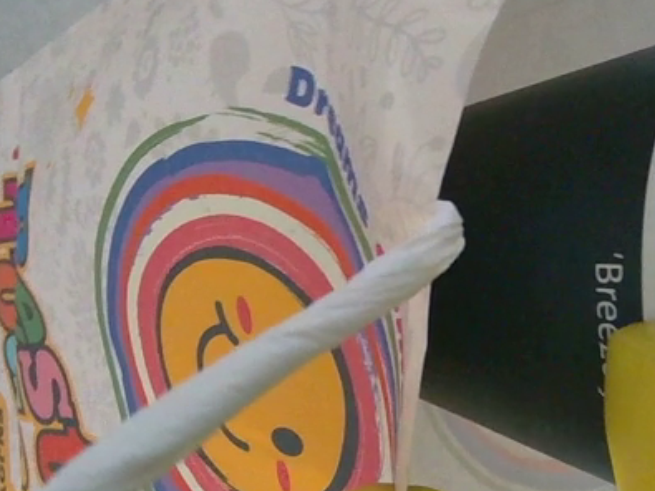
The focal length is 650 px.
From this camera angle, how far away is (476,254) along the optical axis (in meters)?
0.10

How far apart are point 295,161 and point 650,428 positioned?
0.242ft

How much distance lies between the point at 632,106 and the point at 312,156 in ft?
0.17

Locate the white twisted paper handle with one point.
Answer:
(193, 402)

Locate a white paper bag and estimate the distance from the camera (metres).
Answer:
[203, 175], 0.139 metres

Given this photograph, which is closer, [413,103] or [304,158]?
[413,103]

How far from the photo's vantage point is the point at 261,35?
0.12 m

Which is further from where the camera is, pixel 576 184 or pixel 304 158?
pixel 304 158

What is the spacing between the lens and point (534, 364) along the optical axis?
0.308 ft

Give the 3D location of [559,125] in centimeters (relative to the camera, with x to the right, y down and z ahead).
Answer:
(3.5, -1.8, 9.7)

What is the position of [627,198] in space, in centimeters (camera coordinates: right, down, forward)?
(3.9, -0.6, 8.1)

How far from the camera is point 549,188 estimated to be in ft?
0.30

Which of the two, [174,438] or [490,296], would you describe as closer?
[174,438]

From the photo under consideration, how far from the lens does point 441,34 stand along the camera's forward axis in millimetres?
85

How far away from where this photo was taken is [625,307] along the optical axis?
7.8 cm

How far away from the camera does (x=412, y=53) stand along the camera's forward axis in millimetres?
87

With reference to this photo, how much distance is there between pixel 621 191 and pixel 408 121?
0.03 metres

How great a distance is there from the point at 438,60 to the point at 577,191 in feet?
0.09

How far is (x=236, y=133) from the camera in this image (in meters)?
0.13
